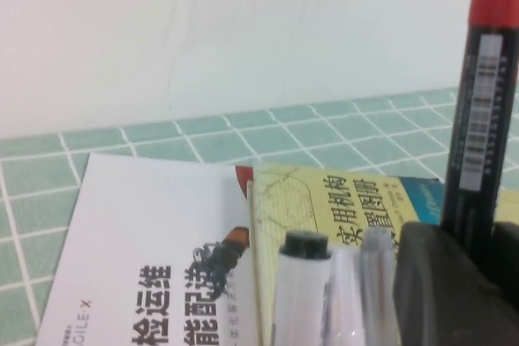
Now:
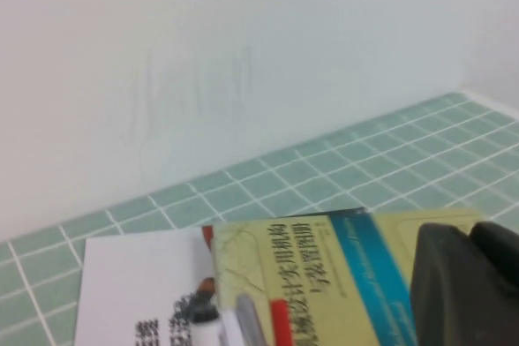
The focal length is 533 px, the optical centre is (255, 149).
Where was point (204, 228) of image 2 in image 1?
[238, 168]
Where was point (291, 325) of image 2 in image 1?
hidden
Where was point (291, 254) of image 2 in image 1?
[353, 215]
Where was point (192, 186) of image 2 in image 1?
[227, 120]
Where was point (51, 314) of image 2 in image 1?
[30, 237]
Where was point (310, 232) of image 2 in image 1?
[377, 193]
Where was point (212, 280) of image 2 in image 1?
[246, 230]
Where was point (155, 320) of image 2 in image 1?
[167, 268]
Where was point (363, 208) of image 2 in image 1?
[437, 180]
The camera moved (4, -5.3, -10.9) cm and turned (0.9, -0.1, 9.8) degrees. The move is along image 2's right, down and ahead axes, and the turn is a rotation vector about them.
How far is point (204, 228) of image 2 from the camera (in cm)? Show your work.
Same point in image 1: (238, 168)
Lens distortion: small
Without the rotation = (238, 168) rotated by (-0.9, 0.1, -9.8) degrees = (243, 179)
Disparity in y = 179 − 228 = -49 px
Pixels from centre = 179 − 149 = 30 px
Depth = (focal length × move down − pixels from centre × move ahead) / disparity = (533 × (-5.3) − 30 × (-10.9)) / (-49) = (-2824.9 − (-327)) / (-49) = -2497.9 / (-49) = 51.0 cm
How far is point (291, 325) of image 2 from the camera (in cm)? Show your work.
Same point in image 1: hidden, so can't triangulate
Depth ≈ 39.4 cm
